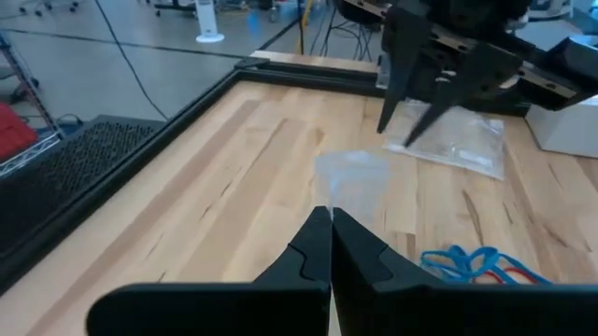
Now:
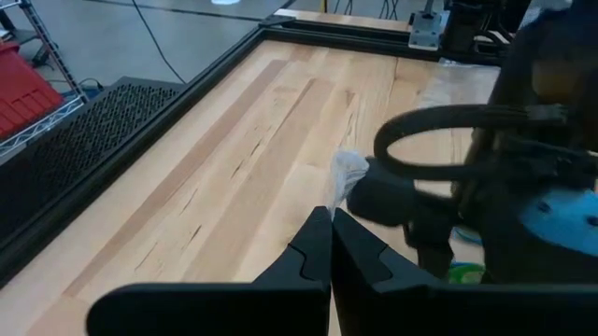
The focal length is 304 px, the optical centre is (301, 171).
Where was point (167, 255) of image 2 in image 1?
hidden
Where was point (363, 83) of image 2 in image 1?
[333, 122]
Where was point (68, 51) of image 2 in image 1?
[48, 87]
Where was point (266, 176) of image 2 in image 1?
[235, 217]
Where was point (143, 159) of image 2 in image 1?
[111, 201]
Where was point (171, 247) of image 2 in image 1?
hidden
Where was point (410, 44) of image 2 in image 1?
[377, 84]
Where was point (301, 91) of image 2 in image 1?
[273, 131]
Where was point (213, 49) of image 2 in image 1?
[196, 85]
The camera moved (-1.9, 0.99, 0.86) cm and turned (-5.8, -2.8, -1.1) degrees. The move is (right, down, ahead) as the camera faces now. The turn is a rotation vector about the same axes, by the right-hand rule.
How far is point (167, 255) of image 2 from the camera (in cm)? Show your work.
Match in image 1: hidden, so can't triangulate
Estimated depth ≈ 27.7 cm
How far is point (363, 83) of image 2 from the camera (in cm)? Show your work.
Match in image 1: (333, 122)
Lens distortion: small
Without the rotation = (333, 122) rotated by (5.8, 2.8, 1.1) degrees = (350, 90)
Parallax in x = 350 - 363 = -13 px
Pixels from centre = 350 - 301 = 49 px
Depth = (focal length · move right - pixels from centre · move ahead) / parallax = (304 · (-1.9) - 49 · 0.86) / (-13) = (-577.6 - 42.14) / (-13) = -619.74 / (-13) = 47.7 cm
